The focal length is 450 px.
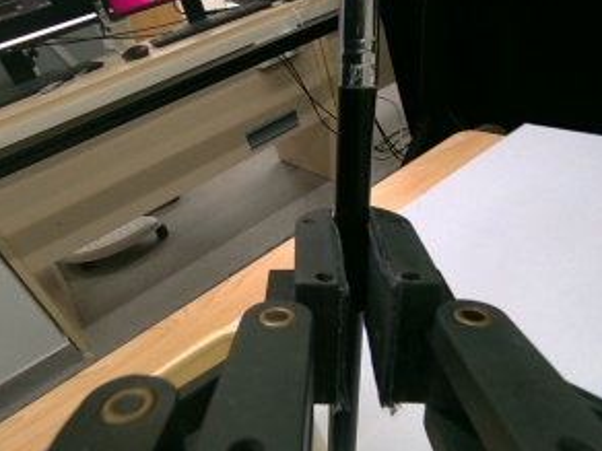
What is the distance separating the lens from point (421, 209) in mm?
502

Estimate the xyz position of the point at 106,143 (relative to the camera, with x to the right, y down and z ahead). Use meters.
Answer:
(-0.563, -0.239, 1.284)

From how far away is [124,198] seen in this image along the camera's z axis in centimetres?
138.1

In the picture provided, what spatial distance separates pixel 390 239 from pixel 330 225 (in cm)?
1.5

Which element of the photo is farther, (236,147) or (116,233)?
(116,233)

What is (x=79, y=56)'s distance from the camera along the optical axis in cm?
178.1

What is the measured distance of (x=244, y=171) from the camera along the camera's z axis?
2.29 meters

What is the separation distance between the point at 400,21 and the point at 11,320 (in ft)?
4.79

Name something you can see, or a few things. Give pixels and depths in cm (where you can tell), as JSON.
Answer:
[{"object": "thin black pen", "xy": [355, 128], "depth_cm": 9.3}, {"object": "wooden desk", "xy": [122, 136]}]

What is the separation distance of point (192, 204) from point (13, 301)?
3.189 feet

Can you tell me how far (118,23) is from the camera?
1617mm

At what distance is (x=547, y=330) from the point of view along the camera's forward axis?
0.33 m

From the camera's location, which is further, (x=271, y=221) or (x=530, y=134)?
(x=271, y=221)

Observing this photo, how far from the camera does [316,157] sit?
193.6cm

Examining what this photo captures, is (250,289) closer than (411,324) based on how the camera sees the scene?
No

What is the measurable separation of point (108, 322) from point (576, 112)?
1.62 meters

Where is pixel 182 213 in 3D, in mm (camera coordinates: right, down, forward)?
(-555, -59, 2093)

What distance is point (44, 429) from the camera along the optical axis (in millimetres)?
406
